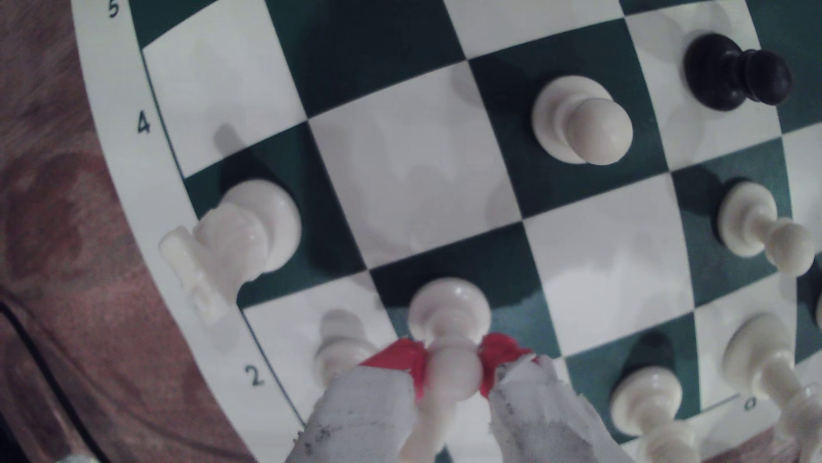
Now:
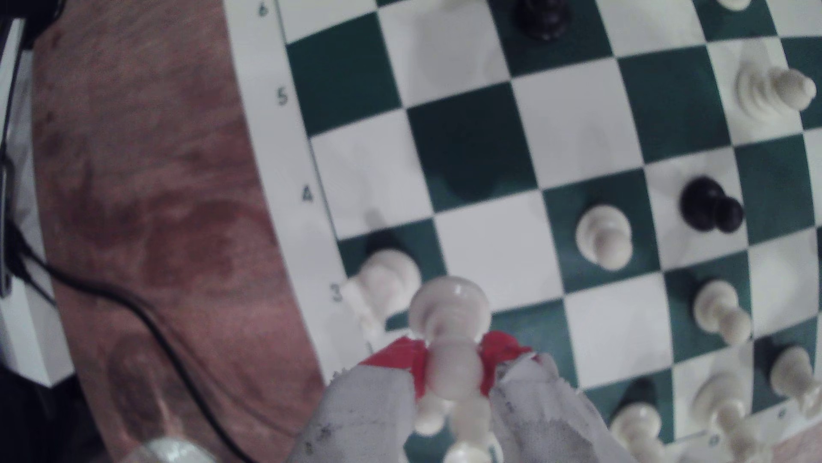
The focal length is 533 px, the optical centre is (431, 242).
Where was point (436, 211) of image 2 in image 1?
[311, 112]
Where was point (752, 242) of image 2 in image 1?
[785, 129]
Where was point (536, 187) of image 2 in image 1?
[461, 57]
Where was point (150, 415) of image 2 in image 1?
[52, 430]
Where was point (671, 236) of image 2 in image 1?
[676, 120]
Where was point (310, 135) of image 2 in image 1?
[142, 45]
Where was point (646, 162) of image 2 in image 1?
[628, 13]
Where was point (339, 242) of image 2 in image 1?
[186, 179]
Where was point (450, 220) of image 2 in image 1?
[332, 119]
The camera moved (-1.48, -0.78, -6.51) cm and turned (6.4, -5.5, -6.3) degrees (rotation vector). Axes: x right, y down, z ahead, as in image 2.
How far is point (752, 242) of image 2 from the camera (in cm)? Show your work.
Match in image 1: (785, 129)
Lens distortion: too large to triangulate
Estimated depth ≈ 16.2 cm
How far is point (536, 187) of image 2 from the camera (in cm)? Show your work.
Match in image 1: (461, 57)
Lens distortion: too large to triangulate
Estimated depth ≈ 17.4 cm
